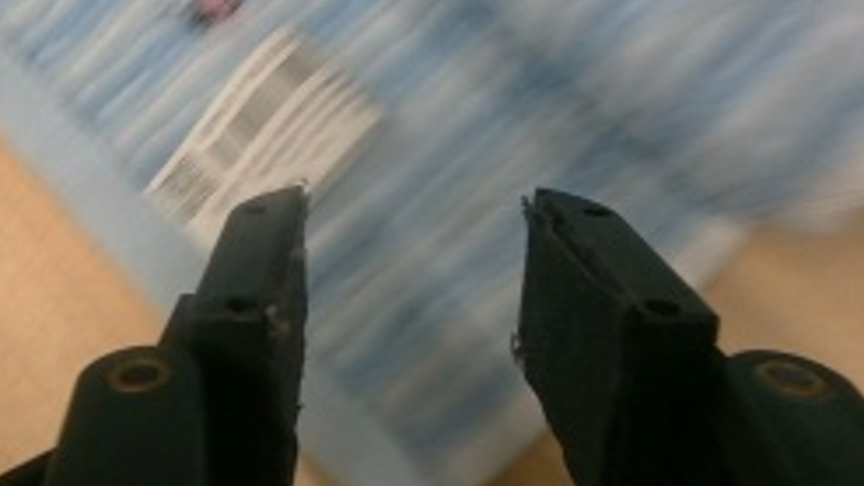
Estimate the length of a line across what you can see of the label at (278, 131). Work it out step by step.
True span ≈ 4.3 cm
Edges: (185, 225), (338, 72)
Span in the image = √((338 - 185)² + (225 - 72)²) = 216 px
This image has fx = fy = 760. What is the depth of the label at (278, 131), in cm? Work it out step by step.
Depth = focal length · true span / span in the image = 760 · 4.3 / 216 = 15.1 cm
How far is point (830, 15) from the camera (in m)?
0.150
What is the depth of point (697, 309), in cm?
7.3
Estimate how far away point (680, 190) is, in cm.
14.4
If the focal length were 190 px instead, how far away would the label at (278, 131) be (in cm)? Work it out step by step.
Depth = focal length · true span / span in the image = 190 · 4.3 / 216 = 3.8 cm
